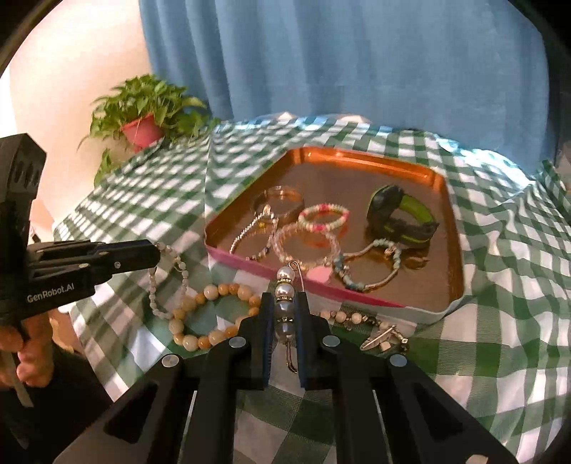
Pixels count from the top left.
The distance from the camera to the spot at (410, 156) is 328 mm.
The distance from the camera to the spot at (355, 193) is 266 mm.
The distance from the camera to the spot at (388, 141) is 378 mm.
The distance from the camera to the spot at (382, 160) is 301 mm.
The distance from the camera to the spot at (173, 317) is 158 mm.
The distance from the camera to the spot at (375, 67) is 324 mm.
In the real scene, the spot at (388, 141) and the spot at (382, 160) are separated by 124 mm, point to point.
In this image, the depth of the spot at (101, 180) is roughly 520 mm.
